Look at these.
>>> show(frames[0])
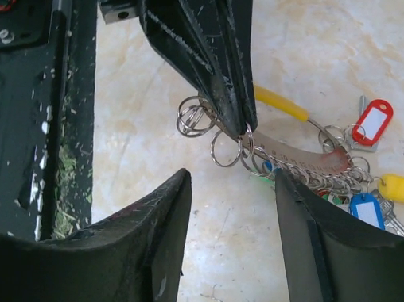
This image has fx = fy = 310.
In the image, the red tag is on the right.
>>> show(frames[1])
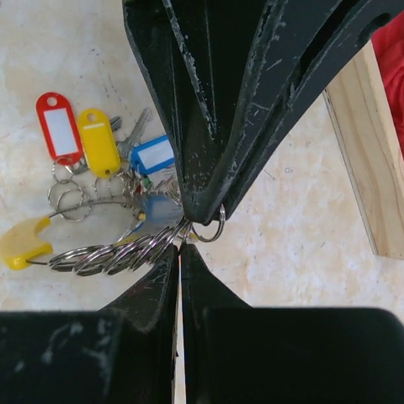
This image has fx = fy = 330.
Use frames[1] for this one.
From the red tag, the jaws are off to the right as seen in the photo.
